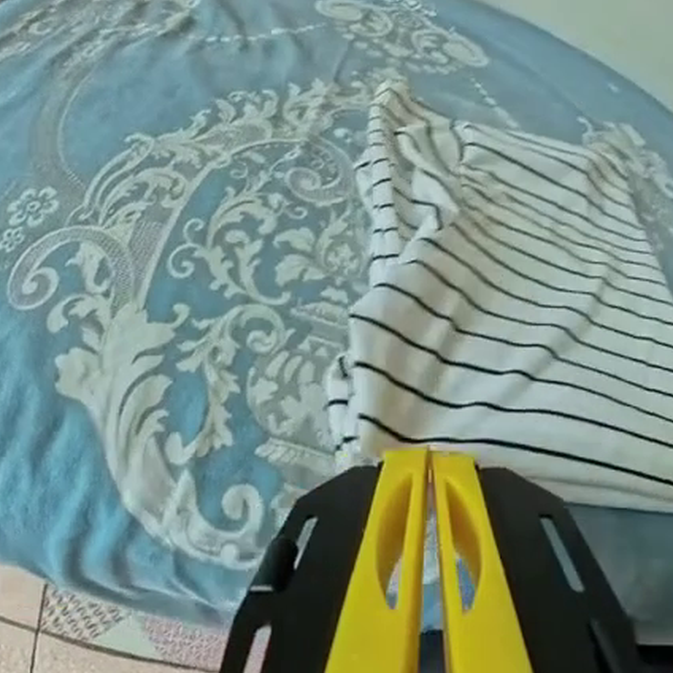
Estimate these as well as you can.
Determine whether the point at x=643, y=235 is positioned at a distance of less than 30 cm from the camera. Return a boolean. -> false
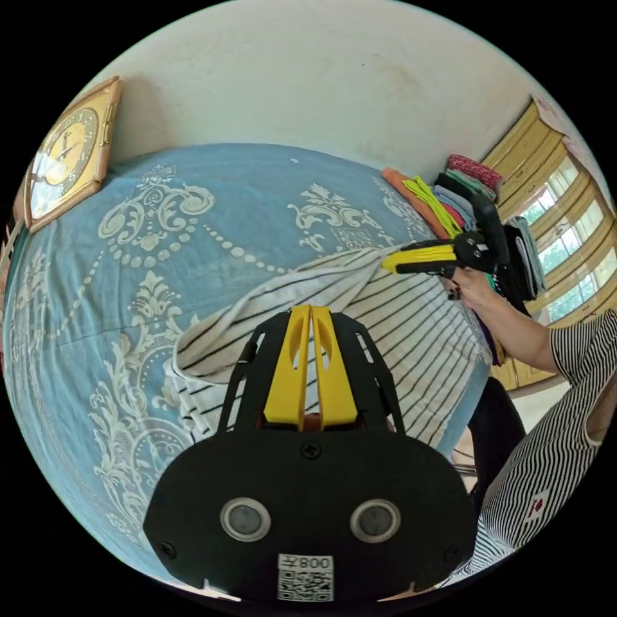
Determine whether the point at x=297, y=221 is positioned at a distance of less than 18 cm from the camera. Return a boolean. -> false
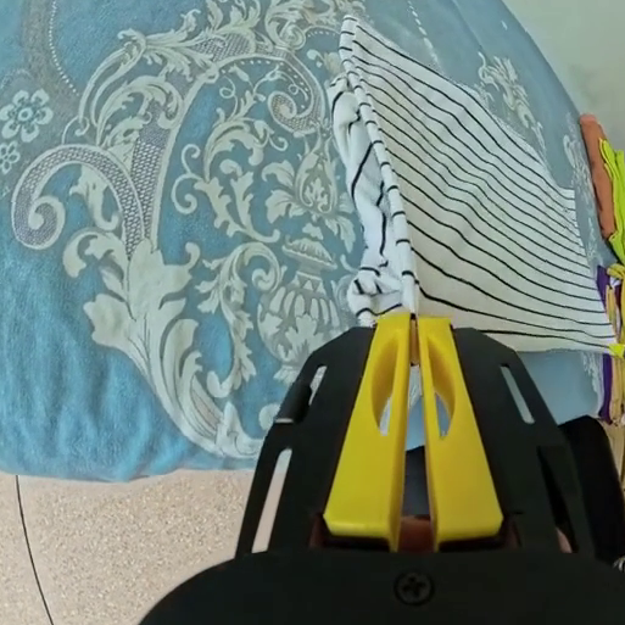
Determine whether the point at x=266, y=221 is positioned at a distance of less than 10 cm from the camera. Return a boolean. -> false
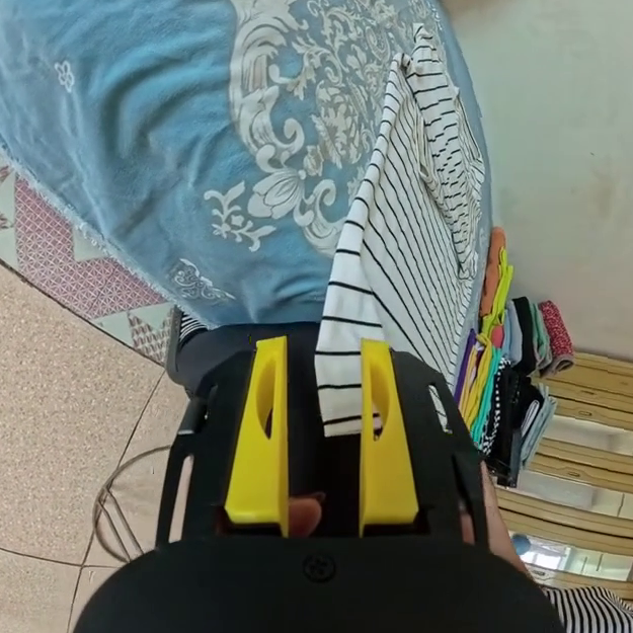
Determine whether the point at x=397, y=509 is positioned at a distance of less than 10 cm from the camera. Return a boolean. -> true
